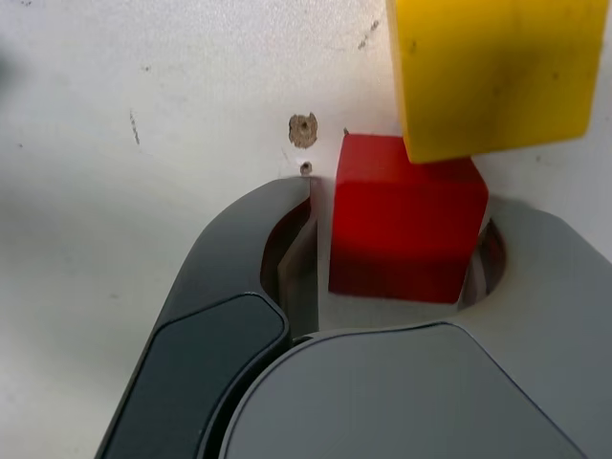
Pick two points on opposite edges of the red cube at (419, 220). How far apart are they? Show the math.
True span ≈ 3.9 cm
Endpoints: (333, 212), (480, 227)
Apparent span = √((480 − 333)² + (227 − 212)²) = 148 px
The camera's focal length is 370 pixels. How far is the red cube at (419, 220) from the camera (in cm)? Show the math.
Depth = focal length × true span / apparent span = 370 × 3.9 / 148 = 9.8 cm
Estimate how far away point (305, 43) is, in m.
0.118
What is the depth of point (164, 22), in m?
0.120
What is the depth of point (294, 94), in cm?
12.6
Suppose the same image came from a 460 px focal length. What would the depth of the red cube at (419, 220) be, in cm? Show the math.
Depth = focal length × true span / apparent span = 460 × 3.9 / 148 = 12.1 cm
